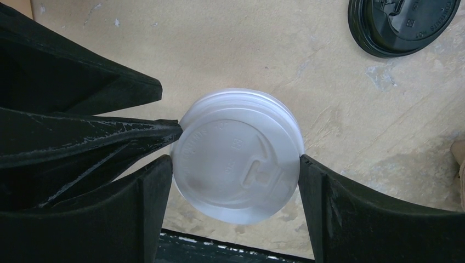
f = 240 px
open gripper how much for the white round plastic lid at x=238, y=149, in meters? A rough figure will do. Leave out the unit.
Answer:
0.08
Tell me the distance between the black round plastic lid at x=396, y=26 and the white round plastic lid at x=238, y=149. Measure in meters. A rough figure will do. Leave out the unit.
Answer:
0.19
